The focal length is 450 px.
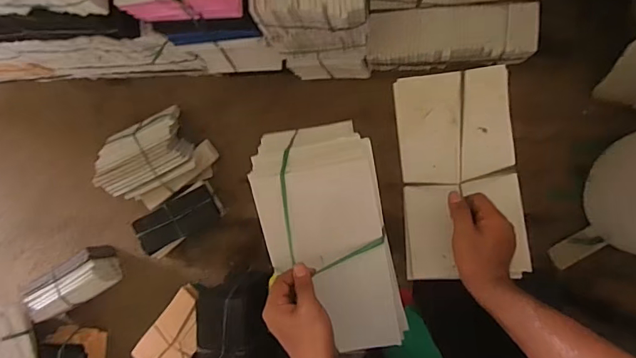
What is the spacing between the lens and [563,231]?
1.344 meters

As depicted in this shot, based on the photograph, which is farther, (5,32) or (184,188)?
(184,188)

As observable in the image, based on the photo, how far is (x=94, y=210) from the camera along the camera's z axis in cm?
159.0

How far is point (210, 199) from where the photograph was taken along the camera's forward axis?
4.822 feet

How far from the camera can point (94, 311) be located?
147.0 centimetres

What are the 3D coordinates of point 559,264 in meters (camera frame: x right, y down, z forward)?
(0.709, 0.250, 1.332)

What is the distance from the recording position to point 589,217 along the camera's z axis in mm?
1301

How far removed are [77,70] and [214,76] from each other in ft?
1.399

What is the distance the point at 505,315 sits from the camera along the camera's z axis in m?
0.512

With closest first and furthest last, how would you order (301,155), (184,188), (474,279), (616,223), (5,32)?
(474,279), (301,155), (5,32), (616,223), (184,188)

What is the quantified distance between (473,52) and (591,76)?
333mm

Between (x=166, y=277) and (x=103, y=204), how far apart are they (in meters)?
0.340

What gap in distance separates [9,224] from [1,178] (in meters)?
0.169

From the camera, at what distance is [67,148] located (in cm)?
159.4

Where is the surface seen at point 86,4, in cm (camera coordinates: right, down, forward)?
(-45.9, -34.7, 90.1)

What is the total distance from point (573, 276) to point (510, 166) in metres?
0.888

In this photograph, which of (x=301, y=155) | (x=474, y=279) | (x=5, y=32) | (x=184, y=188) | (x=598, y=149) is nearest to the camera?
(x=474, y=279)

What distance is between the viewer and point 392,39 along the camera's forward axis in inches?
50.96

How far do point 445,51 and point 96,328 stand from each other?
138.3 cm

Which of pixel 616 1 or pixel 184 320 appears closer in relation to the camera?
pixel 616 1

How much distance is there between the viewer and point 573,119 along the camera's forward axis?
130.8 centimetres

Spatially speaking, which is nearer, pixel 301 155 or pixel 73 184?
pixel 301 155

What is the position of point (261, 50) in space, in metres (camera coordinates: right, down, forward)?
(-0.156, -0.359, 1.269)
